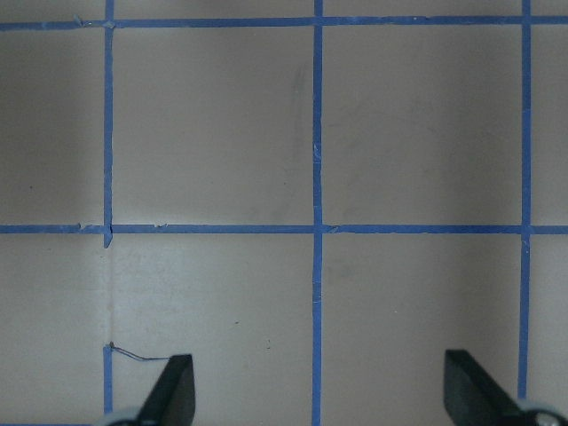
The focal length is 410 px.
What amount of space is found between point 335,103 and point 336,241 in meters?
0.160

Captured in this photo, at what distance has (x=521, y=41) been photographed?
1.538 ft

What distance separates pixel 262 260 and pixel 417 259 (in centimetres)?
18.0

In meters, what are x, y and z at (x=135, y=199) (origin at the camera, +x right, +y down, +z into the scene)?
(-0.176, -0.016, 0.484)

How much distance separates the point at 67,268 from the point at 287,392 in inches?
11.71

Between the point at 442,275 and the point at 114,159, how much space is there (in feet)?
1.331

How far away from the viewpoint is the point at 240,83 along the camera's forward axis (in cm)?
47.8

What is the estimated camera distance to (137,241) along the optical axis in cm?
48.6

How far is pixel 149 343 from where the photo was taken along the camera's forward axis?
48.8 cm

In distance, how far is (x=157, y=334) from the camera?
48.7cm

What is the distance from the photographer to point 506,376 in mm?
477

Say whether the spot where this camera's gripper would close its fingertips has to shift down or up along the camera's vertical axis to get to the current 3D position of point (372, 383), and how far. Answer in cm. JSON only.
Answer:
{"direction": "down", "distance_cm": 14.2}

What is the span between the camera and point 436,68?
47.2 centimetres

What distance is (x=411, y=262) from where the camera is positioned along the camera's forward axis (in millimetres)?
478

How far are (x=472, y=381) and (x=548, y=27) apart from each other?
0.497m

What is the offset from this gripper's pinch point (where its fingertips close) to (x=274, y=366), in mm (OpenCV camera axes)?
(-25, 122, 324)

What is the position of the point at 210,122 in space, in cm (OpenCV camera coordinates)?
(-8.7, -10.6, 48.0)

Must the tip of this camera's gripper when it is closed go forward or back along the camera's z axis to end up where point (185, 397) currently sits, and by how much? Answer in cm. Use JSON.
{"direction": "back", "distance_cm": 2.7}

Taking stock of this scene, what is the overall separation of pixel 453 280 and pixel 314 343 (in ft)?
0.576

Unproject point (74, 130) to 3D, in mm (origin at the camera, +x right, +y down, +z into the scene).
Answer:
(-248, -97, 485)

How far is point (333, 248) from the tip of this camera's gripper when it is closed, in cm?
32.3

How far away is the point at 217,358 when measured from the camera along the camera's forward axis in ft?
1.595
